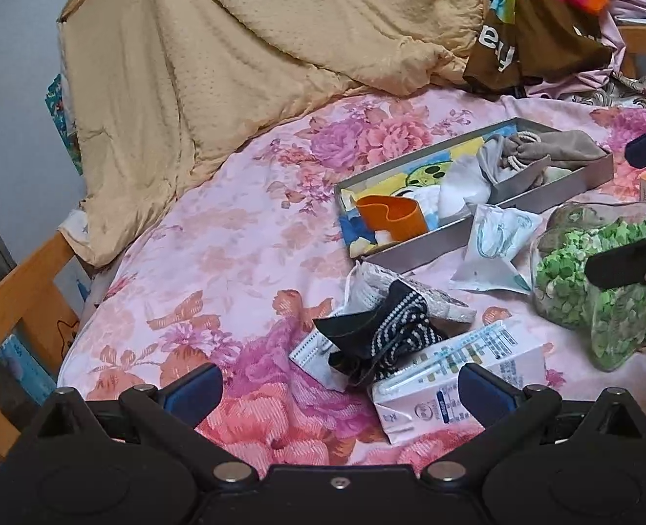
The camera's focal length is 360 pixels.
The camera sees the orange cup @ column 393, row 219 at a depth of 40 centimetres.
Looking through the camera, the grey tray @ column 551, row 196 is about 35 centimetres away.
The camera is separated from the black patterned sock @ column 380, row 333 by 22 centimetres.
